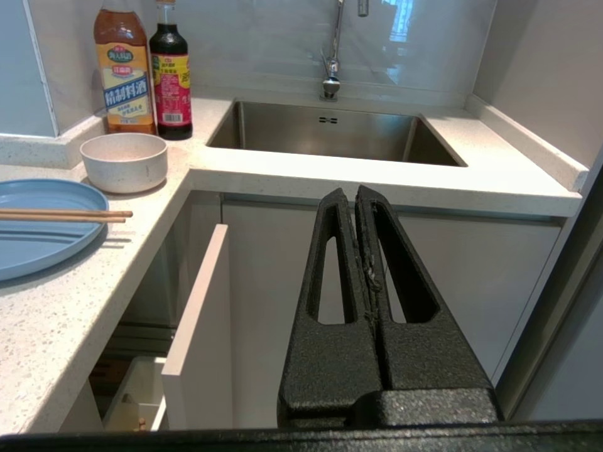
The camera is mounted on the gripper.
### Tell me the distance between point column 102, row 265 and point column 87, row 277.
(A) 0.4 in
(B) 0.8 in
B

### Tell me the distance between point column 301, row 117 and point column 97, row 154.
(A) 3.4 in
(B) 12.6 in
(C) 24.1 in
(D) 6.6 in
C

### Tell me the distance between point column 396, row 184 and point column 583, row 113.
(A) 23.0 in
(B) 8.0 in
(C) 38.9 in
(D) 13.6 in
D

### In this image, which is closer: point column 97, row 154 or point column 102, row 265?
(A) point column 102, row 265
(B) point column 97, row 154
A

### Check: point column 583, row 113 nearer than 11 in to camera?
(A) No
(B) Yes
A

### Is the distance from the camera to point column 301, row 117 greater than the distance to point column 87, row 277?
(A) Yes
(B) No
A

